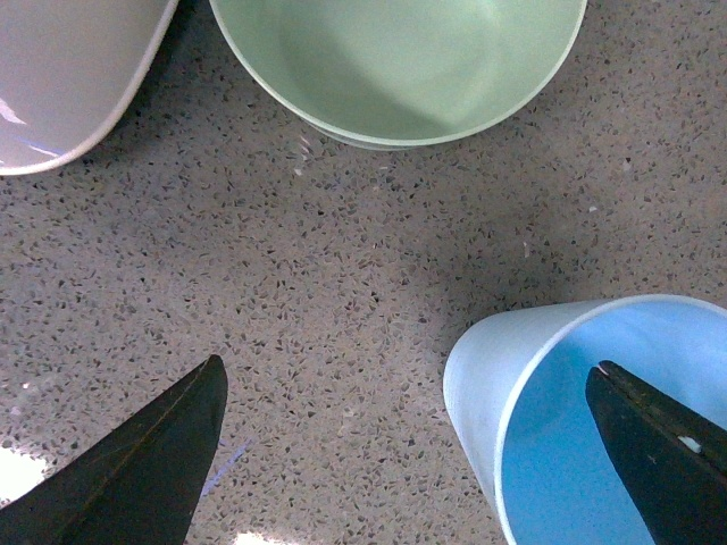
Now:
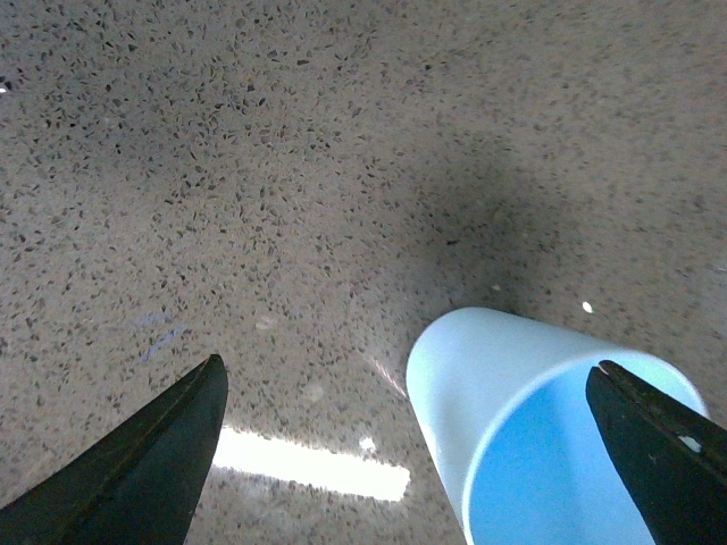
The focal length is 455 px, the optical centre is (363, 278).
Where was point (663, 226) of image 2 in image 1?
out of view
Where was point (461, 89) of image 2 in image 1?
hidden
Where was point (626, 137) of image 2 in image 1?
out of view
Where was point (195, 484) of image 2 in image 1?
on the gripper
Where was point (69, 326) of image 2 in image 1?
out of view
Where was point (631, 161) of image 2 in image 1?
out of view
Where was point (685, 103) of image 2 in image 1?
out of view
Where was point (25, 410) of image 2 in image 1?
out of view
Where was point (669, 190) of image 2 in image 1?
out of view
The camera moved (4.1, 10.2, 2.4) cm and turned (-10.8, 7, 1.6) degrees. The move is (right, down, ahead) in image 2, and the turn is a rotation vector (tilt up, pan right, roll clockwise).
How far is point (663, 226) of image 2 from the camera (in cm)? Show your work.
In image 1: out of view, so can't triangulate
Depth by eye ~ 21.6 cm
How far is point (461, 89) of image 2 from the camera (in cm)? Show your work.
In image 1: hidden, so can't triangulate
Depth by eye ~ 18.5 cm
